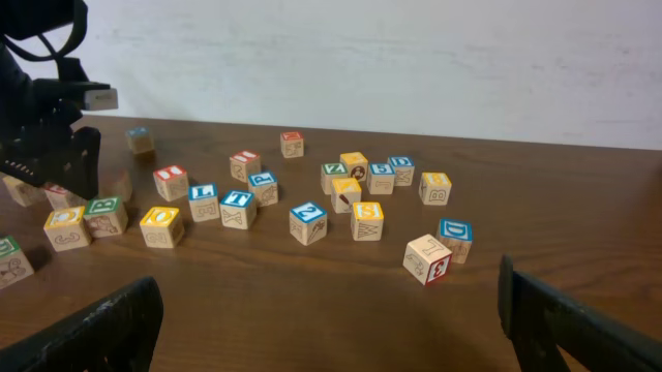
From the camera's perspective, should a hand pushing the wooden cube at (x=426, y=262) sideways away from the gripper start on its left or right side?
Answer:
Left
Sorting the yellow-faced cube at (x=435, y=185) and the wooden cube at (x=426, y=262) by pixel row counted from the top, smallest first, which ends up first in the list: the wooden cube at (x=426, y=262) or the yellow-faced cube at (x=435, y=185)?
Answer:
The yellow-faced cube
